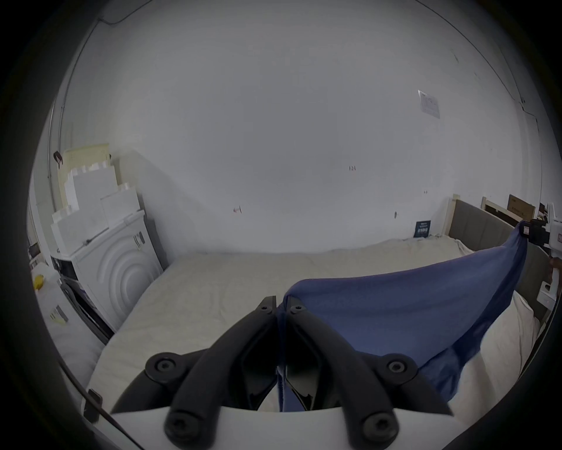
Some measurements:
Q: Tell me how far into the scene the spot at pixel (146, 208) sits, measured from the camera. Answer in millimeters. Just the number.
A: 895
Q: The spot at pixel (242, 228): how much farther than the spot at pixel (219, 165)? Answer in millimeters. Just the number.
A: 136
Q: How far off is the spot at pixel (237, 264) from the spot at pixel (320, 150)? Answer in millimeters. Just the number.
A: 742
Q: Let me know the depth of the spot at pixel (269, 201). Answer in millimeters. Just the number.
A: 890
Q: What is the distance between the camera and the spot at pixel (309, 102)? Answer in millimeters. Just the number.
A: 689
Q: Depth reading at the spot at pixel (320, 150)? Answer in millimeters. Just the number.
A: 787
